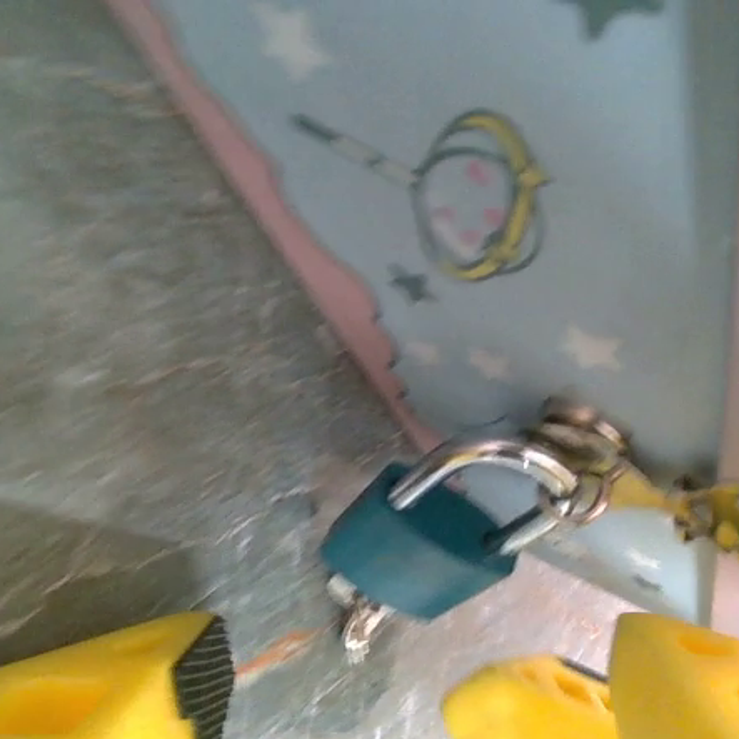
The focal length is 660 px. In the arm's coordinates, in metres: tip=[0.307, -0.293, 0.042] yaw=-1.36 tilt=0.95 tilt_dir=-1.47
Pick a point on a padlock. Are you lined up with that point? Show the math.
Padlock: pixel (417, 547)
Going straight down, the gripper lands at: (273, 559)
Gap right in the picture ≈ 0.009 m
Gap up in the picture ≈ 0.008 m
Picture right, in the arm's axes = (cos(yaw), sin(yaw)) = (cos(-1.36), sin(-1.36)) = (0.209, -0.978)
Picture up, in the arm's axes = (-sin(yaw), cos(yaw)) = (0.978, 0.209)
Move = gap right × picture right + gap up × picture up = 0.009 × (0.209, -0.978) + 0.008 × (0.978, 0.209) = (0.010, -0.007) m
New position = tip + move = (0.307, -0.293) + (0.010, -0.007) = (0.317, -0.300) m
Length of the move = √(0.010² + (-0.007)²) = 0.012 m
Lined up (within 0.02 m)? 0.012 < 0.02, so yes
